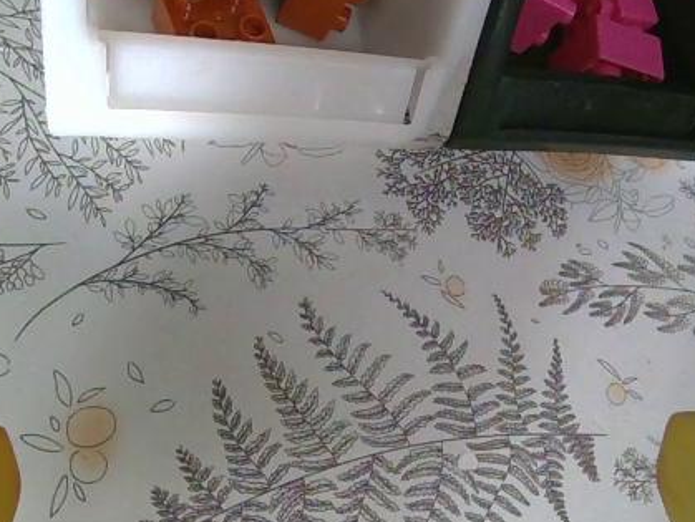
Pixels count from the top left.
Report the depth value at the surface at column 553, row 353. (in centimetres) Approx. 23.7 cm.
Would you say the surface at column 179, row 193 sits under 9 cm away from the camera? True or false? False.
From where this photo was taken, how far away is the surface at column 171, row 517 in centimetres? Approx. 17.8 cm.
